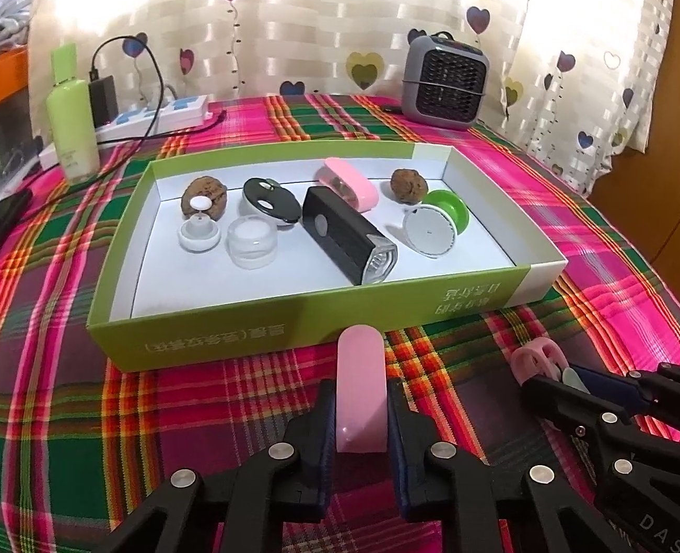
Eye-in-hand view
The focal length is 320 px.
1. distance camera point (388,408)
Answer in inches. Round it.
~4 inches
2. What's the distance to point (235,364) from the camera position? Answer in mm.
~131 millimeters
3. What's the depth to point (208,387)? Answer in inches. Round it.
~5 inches
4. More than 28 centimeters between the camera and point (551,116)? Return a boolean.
true
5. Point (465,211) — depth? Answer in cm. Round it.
~19 centimeters
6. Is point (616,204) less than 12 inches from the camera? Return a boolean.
false
